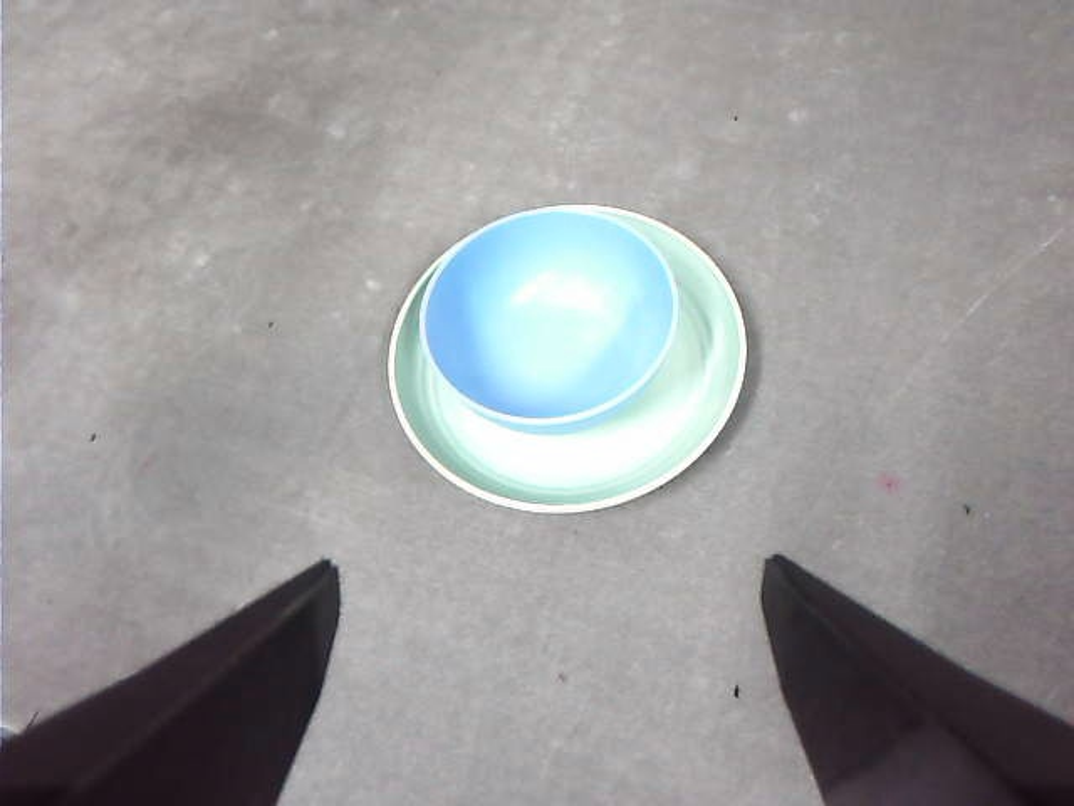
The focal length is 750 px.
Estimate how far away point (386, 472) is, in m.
0.426
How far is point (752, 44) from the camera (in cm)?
55.8
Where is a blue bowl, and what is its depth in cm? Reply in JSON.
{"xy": [549, 309], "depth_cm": 46.6}
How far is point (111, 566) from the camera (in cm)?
41.4
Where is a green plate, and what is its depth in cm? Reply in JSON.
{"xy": [598, 465], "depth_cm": 41.0}
